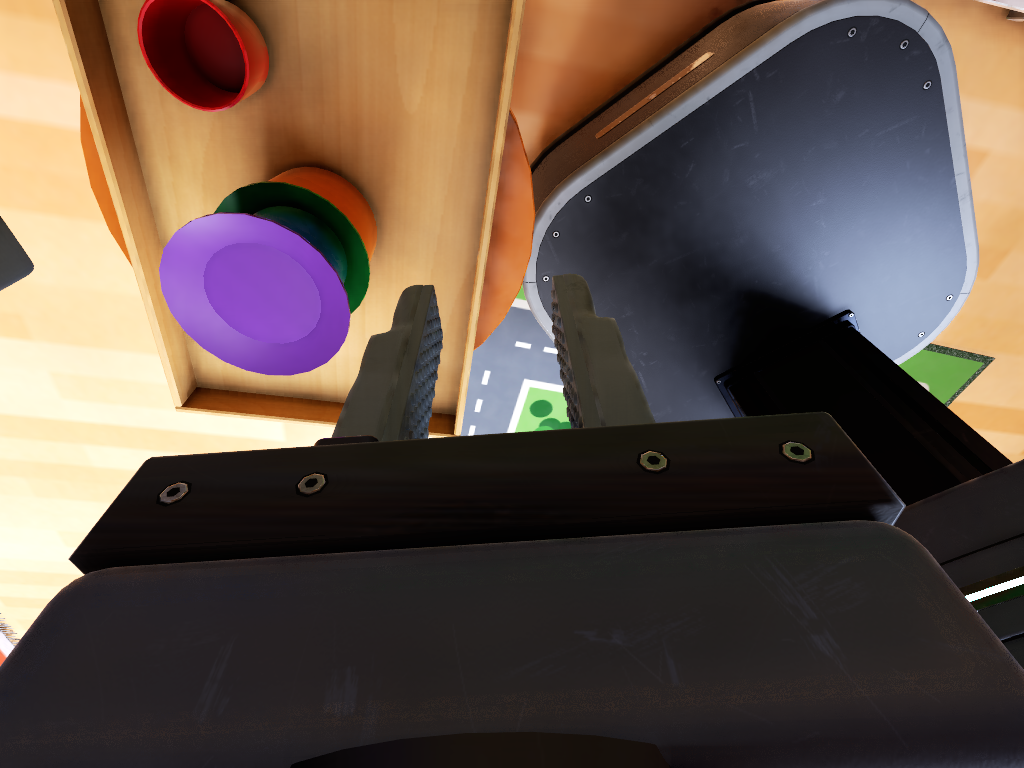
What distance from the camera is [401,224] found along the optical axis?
35.5cm

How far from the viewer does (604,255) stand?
567 mm

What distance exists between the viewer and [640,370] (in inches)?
26.19

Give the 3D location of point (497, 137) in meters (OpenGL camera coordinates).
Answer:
(-0.009, 0.149, -0.297)

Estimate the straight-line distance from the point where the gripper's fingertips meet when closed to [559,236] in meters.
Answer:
0.418

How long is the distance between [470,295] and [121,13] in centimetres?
26.0

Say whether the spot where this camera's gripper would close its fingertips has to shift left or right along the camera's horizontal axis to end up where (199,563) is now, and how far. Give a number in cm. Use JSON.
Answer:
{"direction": "left", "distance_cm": 3.5}

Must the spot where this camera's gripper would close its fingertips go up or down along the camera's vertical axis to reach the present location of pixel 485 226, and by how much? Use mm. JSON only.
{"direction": "up", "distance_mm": 80}

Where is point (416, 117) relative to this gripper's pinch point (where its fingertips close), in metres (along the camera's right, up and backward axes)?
(-0.056, 0.145, -0.153)

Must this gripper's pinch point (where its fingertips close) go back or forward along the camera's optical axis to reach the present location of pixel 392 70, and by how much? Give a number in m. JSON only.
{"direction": "forward", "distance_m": 0.137}

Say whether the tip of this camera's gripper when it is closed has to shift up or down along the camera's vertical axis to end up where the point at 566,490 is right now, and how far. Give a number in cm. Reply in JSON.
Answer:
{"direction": "down", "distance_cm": 4.0}

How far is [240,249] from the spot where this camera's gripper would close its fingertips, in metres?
0.164

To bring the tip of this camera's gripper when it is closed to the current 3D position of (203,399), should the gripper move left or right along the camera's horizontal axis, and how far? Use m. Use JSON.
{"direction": "left", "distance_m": 0.261}

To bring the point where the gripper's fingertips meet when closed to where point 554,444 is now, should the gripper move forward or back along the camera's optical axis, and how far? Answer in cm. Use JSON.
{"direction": "back", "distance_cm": 8.6}

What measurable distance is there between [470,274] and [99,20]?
25.5 cm

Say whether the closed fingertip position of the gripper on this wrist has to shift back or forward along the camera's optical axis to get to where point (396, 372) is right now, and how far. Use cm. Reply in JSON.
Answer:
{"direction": "back", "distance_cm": 4.5}

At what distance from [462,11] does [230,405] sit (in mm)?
346

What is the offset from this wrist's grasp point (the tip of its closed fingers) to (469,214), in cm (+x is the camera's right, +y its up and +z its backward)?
(-2.5, 9.6, -19.1)

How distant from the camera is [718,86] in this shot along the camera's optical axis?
47.1cm

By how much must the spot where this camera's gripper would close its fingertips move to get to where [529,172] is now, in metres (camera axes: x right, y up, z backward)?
(0.018, 0.122, -0.181)
